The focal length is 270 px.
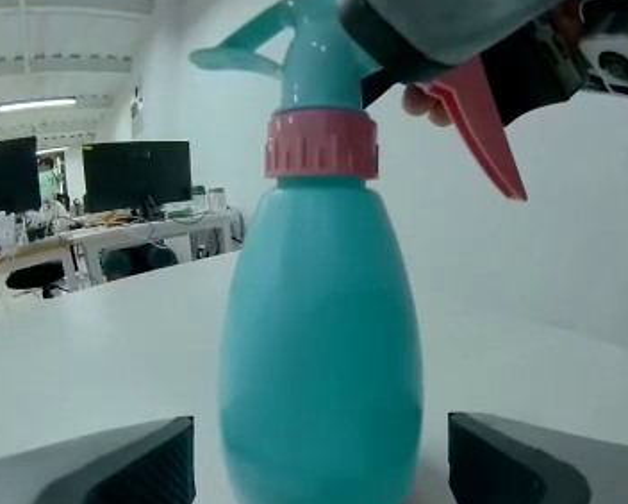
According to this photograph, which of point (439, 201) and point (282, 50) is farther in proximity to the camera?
point (282, 50)

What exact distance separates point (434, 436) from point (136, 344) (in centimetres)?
27.9

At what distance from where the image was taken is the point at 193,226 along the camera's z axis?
1.48 m

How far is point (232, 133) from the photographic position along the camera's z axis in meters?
1.74

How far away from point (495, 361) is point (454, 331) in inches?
2.35

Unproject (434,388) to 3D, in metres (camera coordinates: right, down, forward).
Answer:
(0.091, 0.102, 0.175)

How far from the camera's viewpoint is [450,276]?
0.97 meters

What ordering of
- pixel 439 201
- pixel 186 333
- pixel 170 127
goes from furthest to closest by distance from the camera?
pixel 170 127 > pixel 439 201 > pixel 186 333

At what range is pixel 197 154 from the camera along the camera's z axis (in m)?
2.11

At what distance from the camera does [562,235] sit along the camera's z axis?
68.4cm

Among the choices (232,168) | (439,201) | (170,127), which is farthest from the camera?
(170,127)

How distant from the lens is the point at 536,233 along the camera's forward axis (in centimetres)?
74.5

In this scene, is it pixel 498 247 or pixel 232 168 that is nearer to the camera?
pixel 498 247

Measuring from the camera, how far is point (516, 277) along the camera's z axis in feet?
2.65

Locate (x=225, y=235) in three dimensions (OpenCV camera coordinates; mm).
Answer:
(-540, -110, 1628)

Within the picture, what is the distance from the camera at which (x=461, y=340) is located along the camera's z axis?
239 mm

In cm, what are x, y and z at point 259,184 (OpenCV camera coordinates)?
(-33.2, -41.3, 164.2)

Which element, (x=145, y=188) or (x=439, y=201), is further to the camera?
(x=145, y=188)

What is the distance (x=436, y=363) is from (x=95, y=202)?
1650 mm

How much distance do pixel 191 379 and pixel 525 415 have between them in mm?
255

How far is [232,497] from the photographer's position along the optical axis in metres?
0.10

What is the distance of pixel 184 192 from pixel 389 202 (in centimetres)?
120.8

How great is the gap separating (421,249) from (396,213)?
0.18 m
